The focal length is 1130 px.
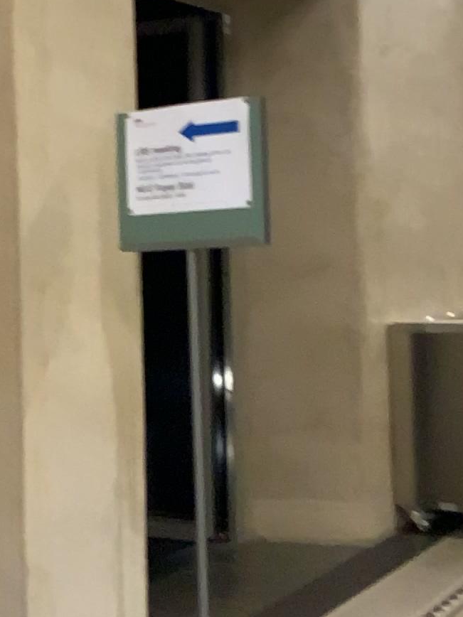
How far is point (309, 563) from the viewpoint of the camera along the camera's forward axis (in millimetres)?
5062

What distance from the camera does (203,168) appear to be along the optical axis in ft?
10.1

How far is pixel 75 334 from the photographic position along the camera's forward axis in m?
3.27

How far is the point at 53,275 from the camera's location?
319cm

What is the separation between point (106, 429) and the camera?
11.1ft

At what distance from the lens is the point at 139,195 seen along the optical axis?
3155 mm

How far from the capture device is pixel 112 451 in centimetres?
341
